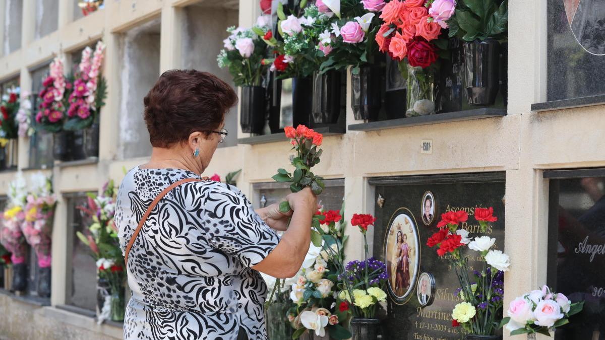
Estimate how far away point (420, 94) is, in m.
4.160
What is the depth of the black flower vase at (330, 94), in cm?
479.7
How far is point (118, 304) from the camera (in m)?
7.547
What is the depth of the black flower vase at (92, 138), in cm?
838.3
